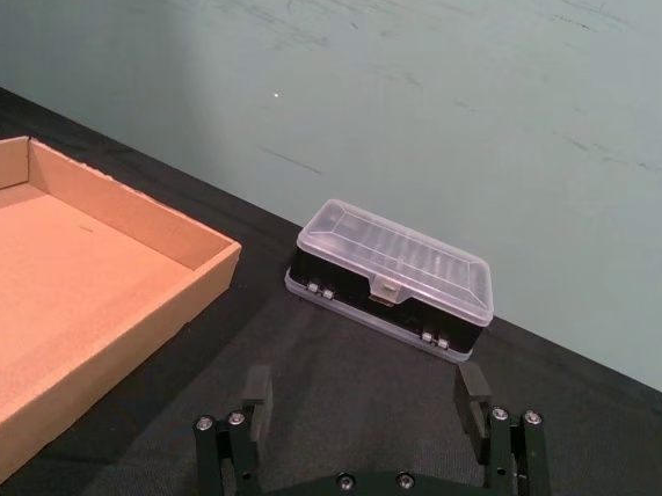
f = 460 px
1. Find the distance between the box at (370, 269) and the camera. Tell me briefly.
Approximately 33.8 cm.
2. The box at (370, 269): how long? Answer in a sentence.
It comes to about 15.3 cm.
